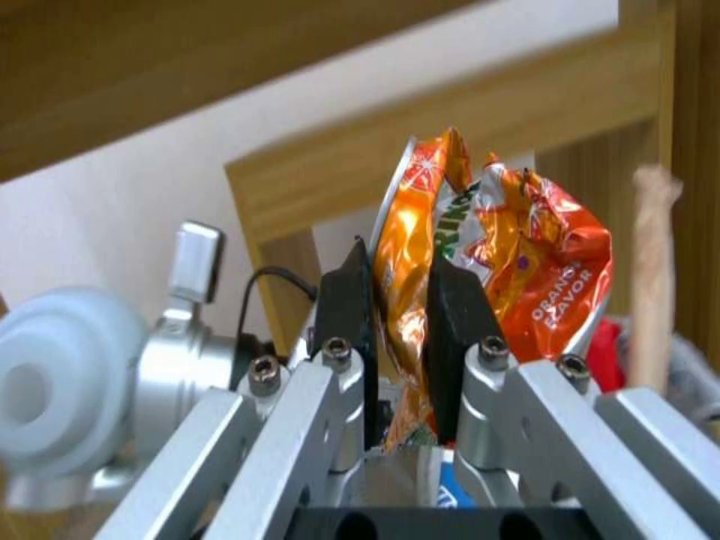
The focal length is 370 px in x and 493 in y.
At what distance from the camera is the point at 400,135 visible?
455 millimetres

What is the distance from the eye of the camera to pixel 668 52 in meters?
0.430

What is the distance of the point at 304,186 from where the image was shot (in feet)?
1.535

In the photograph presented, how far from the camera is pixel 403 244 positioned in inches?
4.75

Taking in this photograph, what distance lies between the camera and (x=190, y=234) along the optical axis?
24.4 centimetres

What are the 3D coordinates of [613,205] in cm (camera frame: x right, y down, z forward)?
(38.1, -7.3, 54.1)

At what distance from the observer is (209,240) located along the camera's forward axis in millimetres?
247

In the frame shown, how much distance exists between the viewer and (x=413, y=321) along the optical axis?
116 mm

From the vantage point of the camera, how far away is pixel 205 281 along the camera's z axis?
250 mm

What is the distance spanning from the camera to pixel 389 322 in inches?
4.70
